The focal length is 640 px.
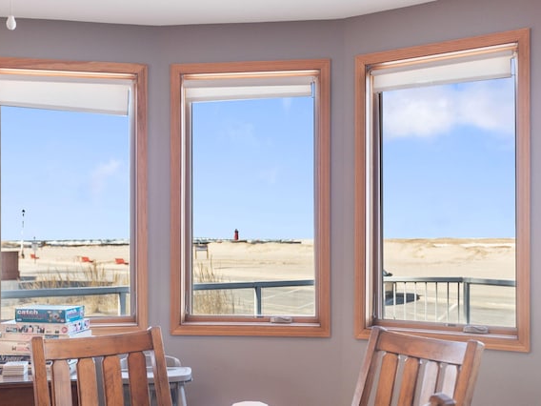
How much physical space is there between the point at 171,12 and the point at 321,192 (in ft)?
4.17

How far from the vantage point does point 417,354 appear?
2127mm

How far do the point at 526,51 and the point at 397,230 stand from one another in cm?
111

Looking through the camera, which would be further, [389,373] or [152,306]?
[152,306]

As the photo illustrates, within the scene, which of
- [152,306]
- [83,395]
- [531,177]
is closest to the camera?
[83,395]

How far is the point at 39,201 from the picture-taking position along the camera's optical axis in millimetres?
3604

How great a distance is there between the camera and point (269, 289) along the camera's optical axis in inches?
146

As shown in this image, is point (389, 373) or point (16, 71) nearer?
point (389, 373)

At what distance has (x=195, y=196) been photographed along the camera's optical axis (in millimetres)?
3726

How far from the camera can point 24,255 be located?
3575 millimetres

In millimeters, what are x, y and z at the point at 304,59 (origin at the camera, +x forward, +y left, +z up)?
(3582, -190, 804)

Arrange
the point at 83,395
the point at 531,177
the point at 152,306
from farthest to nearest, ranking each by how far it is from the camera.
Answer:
the point at 152,306
the point at 531,177
the point at 83,395

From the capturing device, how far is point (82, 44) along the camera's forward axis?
3.56 meters

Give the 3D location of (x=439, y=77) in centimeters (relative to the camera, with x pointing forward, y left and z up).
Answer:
(334, -88, 65)

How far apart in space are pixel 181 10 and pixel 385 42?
1.10m

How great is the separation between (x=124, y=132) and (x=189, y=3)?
33.9 inches

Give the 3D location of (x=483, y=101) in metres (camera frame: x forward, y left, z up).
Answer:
(3.26, -1.08, 0.52)

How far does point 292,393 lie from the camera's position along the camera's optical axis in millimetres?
3536

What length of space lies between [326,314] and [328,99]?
1.19 m

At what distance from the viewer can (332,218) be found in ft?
11.7

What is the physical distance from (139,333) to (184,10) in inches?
73.3

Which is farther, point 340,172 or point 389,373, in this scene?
point 340,172

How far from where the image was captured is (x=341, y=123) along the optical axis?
11.7 ft
